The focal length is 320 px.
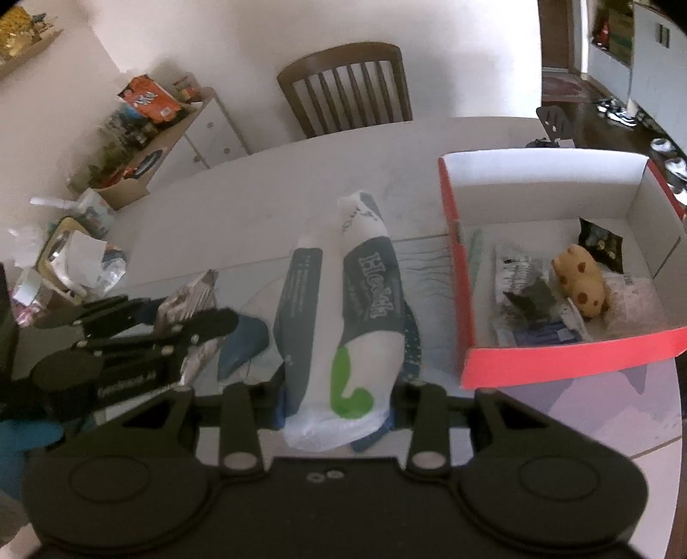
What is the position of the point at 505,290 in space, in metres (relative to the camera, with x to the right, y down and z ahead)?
(0.175, -0.005, 0.297)

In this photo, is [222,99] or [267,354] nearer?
[267,354]

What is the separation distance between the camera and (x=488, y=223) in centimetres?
35.7

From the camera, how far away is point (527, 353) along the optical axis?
0.596ft

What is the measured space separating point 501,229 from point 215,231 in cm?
45.3

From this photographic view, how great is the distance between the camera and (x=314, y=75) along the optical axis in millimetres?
980

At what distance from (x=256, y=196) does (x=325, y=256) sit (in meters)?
0.463

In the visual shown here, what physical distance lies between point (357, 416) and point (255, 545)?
5.7 cm

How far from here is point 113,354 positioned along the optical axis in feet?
0.413

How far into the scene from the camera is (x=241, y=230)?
1.664 feet

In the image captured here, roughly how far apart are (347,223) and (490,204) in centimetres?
27.9

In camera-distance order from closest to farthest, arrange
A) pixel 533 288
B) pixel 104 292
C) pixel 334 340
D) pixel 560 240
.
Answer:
pixel 334 340
pixel 533 288
pixel 560 240
pixel 104 292

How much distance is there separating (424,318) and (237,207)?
1.284 ft

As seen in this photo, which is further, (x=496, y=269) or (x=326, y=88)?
(x=326, y=88)

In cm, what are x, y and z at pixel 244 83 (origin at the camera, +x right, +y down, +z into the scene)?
(-35.6, -83.0, 102.6)

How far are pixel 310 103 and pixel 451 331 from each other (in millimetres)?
1110

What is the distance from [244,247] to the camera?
481mm

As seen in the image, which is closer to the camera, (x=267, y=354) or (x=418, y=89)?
(x=267, y=354)

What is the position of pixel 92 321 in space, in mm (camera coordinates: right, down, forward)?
(-163, 18, 169)

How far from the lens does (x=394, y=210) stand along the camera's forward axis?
16.64 inches

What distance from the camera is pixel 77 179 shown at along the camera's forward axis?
28.68 inches

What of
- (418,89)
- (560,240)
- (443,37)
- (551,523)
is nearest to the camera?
(551,523)

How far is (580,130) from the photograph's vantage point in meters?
1.394
